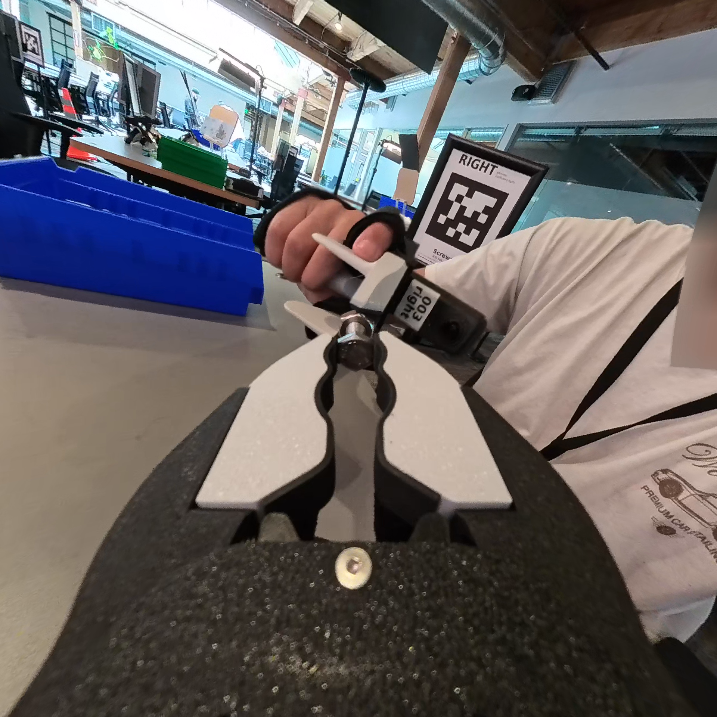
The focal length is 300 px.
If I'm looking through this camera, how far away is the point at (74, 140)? roughly 1252 mm
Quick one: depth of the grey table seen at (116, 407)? roughly 248 mm
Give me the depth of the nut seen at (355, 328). roughly 138 mm
